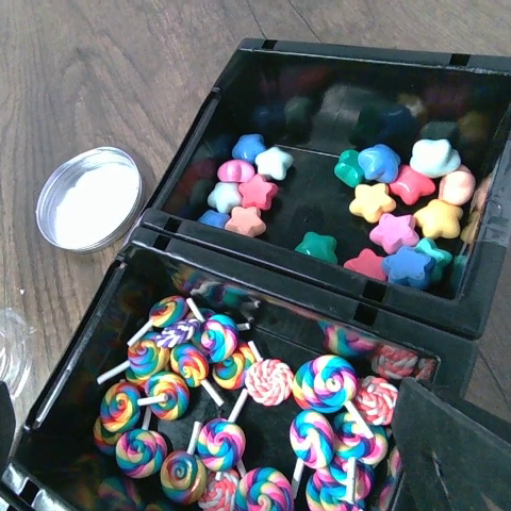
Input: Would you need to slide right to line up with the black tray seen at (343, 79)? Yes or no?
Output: Yes
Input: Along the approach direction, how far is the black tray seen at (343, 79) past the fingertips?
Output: 0.155 m
